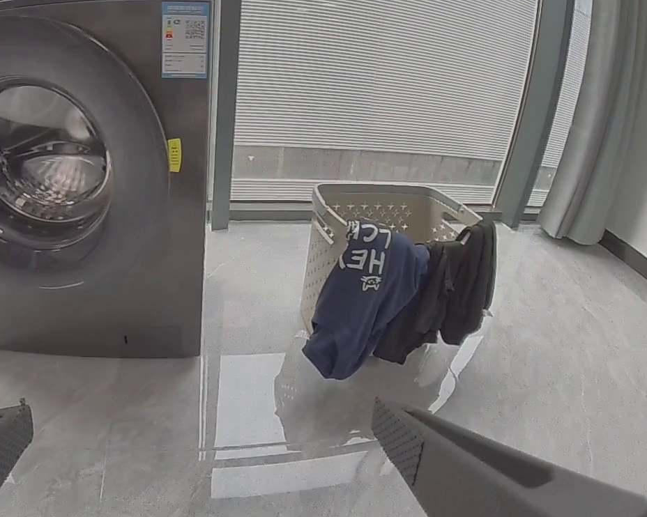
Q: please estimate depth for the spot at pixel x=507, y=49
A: 155.0 centimeters
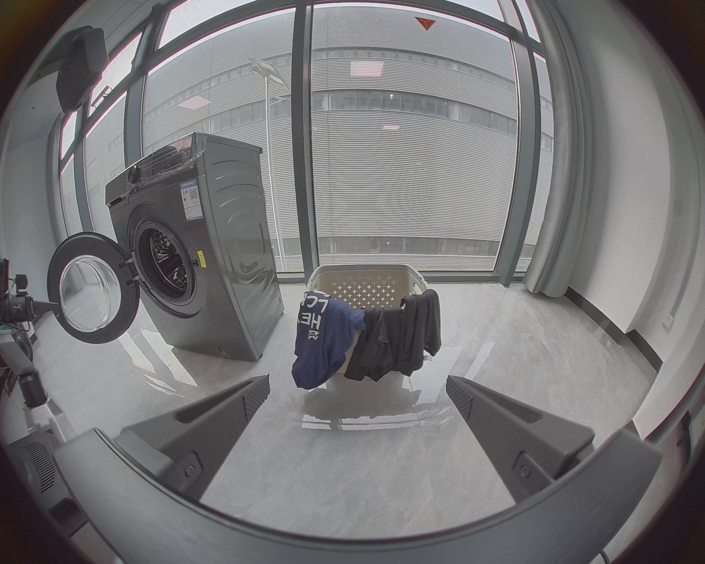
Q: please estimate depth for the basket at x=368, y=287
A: 78.3 centimeters
